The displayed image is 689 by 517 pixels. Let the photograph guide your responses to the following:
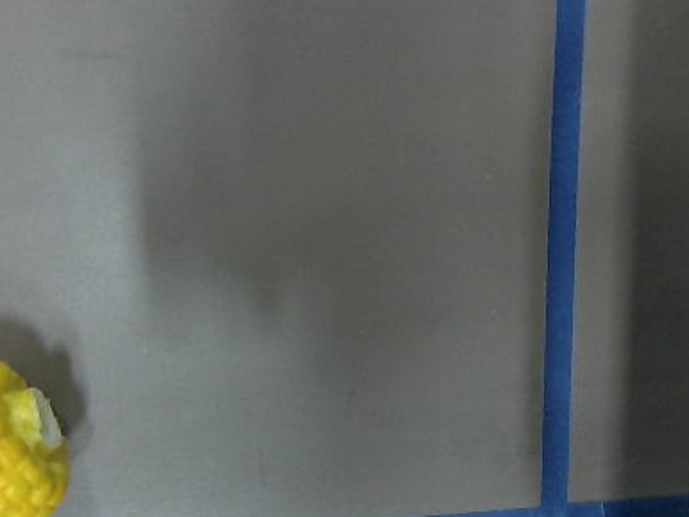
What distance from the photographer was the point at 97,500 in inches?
10.44

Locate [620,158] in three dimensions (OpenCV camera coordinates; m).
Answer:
(0.092, -0.033, 0.269)

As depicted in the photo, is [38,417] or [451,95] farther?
[451,95]

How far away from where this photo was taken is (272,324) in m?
0.263

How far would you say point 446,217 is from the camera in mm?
265

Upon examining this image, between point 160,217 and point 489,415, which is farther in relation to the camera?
point 489,415

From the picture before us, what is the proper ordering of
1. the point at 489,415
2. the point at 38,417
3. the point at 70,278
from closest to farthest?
the point at 38,417
the point at 70,278
the point at 489,415

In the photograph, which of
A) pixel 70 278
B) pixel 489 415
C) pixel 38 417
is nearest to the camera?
pixel 38 417

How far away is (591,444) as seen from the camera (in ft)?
0.934

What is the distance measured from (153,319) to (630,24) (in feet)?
0.584

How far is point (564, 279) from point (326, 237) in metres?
0.081

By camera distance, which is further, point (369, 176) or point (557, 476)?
point (557, 476)

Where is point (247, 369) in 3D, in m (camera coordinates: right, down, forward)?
(-0.030, 0.035, 0.264)

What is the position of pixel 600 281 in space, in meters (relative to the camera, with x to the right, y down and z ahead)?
(0.087, 0.008, 0.275)

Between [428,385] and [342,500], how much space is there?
0.047m

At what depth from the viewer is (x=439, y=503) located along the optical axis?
28.1cm

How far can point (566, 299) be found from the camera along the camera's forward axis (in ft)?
0.901

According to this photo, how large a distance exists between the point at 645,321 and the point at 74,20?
0.205 meters

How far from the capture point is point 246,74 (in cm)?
24.9

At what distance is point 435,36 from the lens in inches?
10.03

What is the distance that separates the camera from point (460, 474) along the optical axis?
0.280 m

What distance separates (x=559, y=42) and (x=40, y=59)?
15.6cm

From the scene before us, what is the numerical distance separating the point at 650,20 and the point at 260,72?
0.128m
